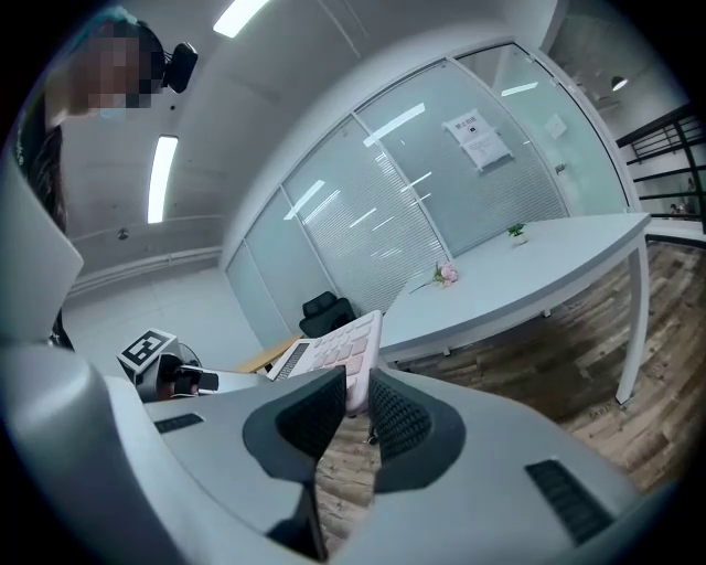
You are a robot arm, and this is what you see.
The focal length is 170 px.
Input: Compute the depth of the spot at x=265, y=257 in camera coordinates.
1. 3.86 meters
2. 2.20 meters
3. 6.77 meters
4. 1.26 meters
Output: 2
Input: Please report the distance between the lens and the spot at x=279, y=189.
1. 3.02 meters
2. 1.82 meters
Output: 2
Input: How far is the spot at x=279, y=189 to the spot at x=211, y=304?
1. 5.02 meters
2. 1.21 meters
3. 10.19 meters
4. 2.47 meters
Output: 4
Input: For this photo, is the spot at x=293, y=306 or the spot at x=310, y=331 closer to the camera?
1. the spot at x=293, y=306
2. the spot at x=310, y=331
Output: 2
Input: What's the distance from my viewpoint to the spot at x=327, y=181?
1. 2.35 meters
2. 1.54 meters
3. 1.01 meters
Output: 2
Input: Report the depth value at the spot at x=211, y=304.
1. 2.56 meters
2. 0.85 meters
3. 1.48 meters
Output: 1
